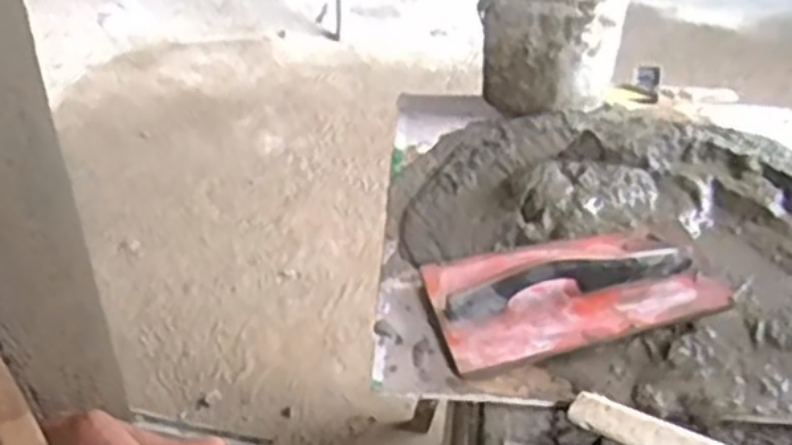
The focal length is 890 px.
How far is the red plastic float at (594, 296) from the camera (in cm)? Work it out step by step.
Opposite edges: (445, 355), (725, 284)
Actual size ≈ 30.5 cm
Size in the image = √((725 − 445)² + (355 − 284)²) = 289 px
Depth = focal length × actual size ÷ size in the image = 890 × 30.5 ÷ 289 = 93.9 cm
